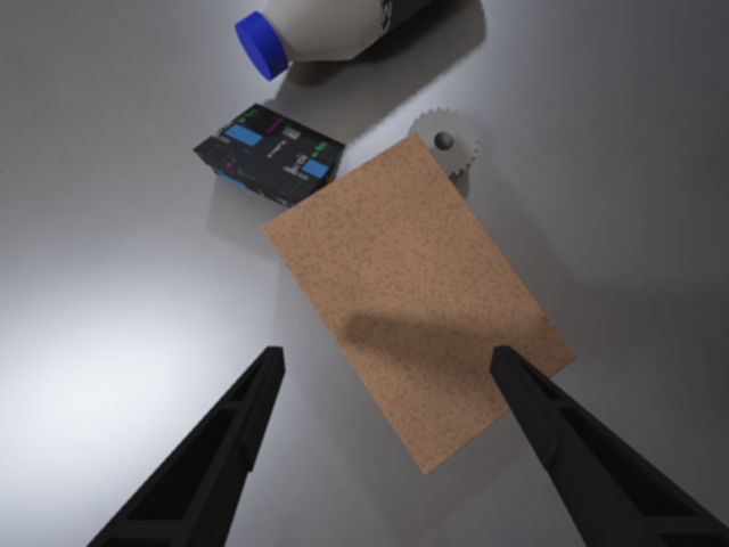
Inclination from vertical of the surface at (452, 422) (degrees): 90
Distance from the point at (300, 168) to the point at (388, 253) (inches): 3.1
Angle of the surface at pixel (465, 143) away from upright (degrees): 90
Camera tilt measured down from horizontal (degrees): 83
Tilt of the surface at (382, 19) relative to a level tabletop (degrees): 86
